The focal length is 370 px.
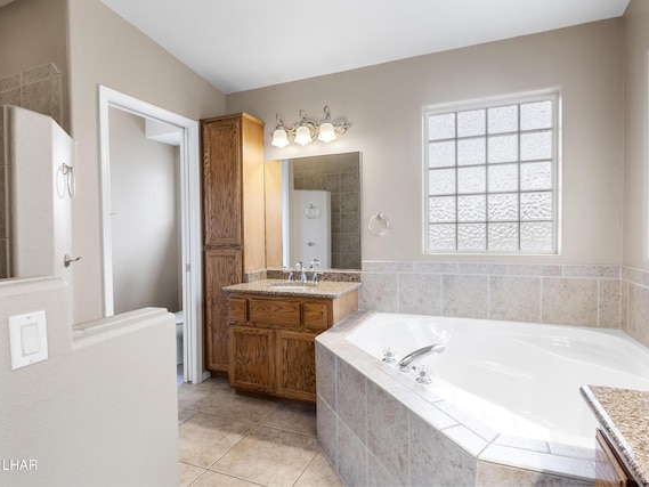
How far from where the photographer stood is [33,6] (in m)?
2.20

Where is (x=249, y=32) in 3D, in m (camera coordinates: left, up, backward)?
(0.53, 1.49, -2.59)

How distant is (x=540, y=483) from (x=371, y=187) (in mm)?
2202

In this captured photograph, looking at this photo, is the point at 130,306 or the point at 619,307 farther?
the point at 130,306

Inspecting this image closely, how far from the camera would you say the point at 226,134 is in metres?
3.03

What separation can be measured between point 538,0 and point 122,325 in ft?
9.04

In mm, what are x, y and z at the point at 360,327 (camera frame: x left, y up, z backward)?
(-249, -577, -2504)

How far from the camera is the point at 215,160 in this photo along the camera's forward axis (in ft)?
10.1

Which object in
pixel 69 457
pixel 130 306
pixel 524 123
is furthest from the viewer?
pixel 130 306

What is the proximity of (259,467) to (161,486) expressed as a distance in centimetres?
84

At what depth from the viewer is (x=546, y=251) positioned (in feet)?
8.40

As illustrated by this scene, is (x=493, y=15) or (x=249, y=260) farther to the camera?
(x=249, y=260)

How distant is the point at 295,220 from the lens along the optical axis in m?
3.25

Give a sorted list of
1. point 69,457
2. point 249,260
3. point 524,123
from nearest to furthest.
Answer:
point 69,457, point 524,123, point 249,260

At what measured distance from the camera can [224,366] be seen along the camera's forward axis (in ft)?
10.2

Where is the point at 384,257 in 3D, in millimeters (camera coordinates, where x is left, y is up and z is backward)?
(-478, -108, -2896)

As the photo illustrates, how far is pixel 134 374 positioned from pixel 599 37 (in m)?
3.14

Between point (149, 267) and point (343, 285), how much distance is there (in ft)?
8.77

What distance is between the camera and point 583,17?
7.56 ft

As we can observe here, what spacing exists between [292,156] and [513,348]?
2228 millimetres

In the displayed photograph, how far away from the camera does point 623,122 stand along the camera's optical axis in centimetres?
230

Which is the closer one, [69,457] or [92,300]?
[69,457]

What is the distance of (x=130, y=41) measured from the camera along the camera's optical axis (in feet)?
8.08
